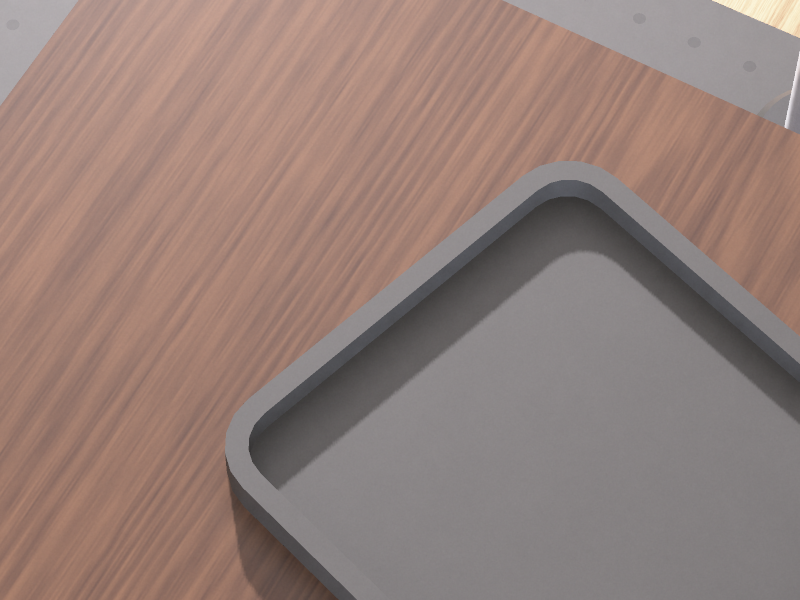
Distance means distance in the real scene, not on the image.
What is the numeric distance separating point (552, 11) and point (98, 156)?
2.056 ft

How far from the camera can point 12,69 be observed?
148.4cm

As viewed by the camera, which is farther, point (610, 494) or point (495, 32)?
point (495, 32)

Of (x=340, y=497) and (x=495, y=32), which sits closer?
(x=340, y=497)

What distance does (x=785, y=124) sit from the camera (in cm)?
141.1

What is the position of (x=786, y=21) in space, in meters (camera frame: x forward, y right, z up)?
(2.524, 0.317, 0.228)

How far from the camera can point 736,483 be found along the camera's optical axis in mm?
849

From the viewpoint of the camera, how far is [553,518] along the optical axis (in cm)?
84.3

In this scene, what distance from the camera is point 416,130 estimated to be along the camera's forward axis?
91.0 centimetres

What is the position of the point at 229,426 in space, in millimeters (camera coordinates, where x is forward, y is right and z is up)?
(847, -47, -35)

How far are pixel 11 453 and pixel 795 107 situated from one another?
2.002 ft

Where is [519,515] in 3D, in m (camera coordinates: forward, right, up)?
(0.844, 0.033, -0.059)

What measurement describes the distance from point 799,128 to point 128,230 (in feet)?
1.834

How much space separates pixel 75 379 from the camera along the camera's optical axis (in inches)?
34.16

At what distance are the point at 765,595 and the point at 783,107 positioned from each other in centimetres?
62.9

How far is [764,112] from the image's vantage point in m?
1.432

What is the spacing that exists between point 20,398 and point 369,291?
10.4 centimetres

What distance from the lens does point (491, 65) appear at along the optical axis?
36.28 inches

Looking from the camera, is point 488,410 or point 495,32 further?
point 495,32

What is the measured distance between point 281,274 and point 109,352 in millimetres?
55

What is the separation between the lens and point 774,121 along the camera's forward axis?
142.9 cm
